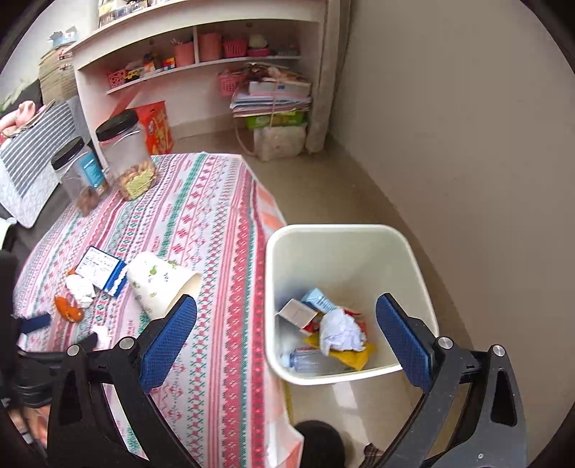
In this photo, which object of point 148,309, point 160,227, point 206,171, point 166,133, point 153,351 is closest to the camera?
point 153,351

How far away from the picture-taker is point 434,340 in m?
0.063

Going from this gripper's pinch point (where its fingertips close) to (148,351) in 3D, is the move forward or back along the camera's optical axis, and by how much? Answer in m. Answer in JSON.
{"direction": "back", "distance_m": 0.070}

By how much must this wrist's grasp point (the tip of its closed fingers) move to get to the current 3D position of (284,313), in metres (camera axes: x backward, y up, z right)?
(-0.269, -0.110, -0.006)

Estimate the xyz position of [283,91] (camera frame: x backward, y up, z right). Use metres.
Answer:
(-0.743, 0.564, -0.015)

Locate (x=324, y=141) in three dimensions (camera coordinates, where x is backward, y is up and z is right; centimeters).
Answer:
(-95.5, 43.3, 17.2)

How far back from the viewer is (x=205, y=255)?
0.964 feet

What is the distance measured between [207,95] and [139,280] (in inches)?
45.47

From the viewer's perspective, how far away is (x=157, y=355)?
63 millimetres

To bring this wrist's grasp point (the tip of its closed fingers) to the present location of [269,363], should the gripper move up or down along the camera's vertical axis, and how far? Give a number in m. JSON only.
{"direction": "down", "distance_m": 0.098}

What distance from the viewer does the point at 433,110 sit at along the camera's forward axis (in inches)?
15.53

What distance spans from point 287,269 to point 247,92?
29.12 inches

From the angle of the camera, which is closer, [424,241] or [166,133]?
[424,241]

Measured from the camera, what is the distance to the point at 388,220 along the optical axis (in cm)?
66.8

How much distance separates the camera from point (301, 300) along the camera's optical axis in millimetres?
413

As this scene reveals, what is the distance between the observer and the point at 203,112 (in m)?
1.051

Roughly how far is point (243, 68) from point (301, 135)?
486mm

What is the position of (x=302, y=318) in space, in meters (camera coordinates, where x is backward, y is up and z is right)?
(-0.391, -0.154, 0.027)

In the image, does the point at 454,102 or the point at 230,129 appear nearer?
the point at 454,102

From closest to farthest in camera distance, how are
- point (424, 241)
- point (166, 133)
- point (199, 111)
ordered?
point (424, 241) → point (166, 133) → point (199, 111)

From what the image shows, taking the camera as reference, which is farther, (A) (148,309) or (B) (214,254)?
(B) (214,254)

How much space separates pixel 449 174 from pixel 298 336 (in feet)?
1.647

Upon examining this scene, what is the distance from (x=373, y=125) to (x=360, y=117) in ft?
0.300

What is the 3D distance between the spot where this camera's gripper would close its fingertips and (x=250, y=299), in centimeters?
14.0

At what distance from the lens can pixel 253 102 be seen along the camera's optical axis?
739mm

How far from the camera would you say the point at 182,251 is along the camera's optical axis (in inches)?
11.52

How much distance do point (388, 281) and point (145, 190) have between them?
19.68 inches
